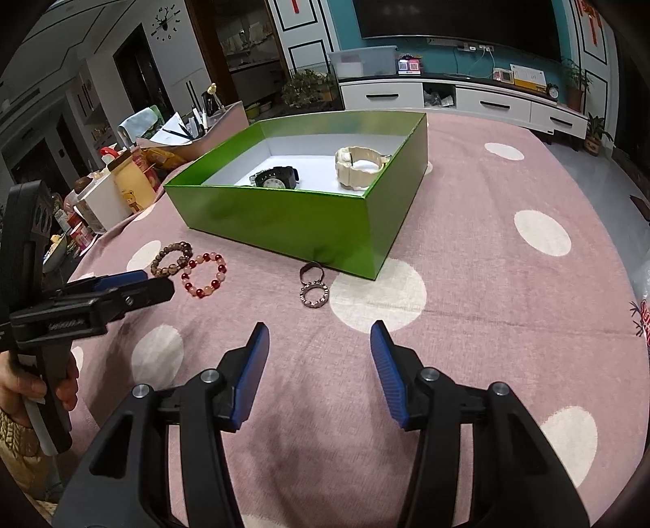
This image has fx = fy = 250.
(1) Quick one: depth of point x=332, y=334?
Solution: 165 mm.
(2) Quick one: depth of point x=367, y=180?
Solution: 262 mm.
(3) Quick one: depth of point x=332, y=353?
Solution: 156 mm.
